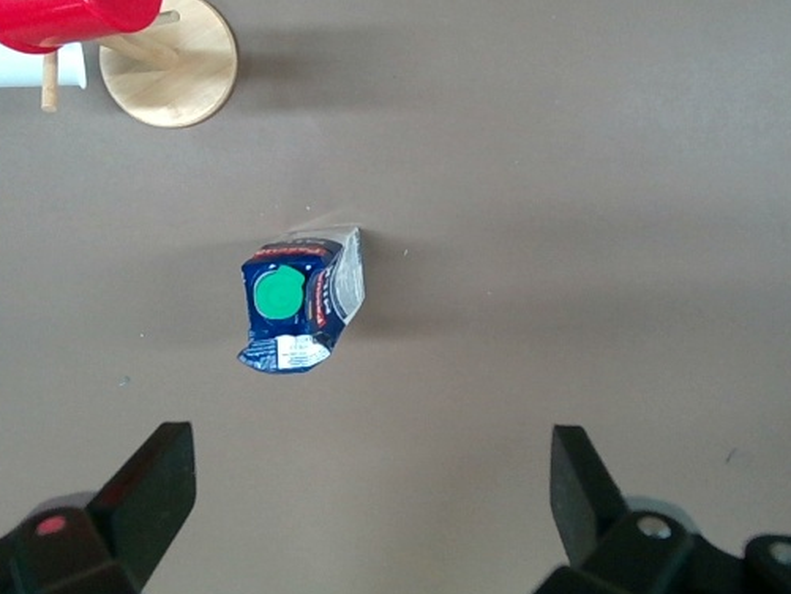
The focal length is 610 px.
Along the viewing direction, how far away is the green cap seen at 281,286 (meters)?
Around 0.403m.
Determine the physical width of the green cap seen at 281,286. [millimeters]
Around 32mm.
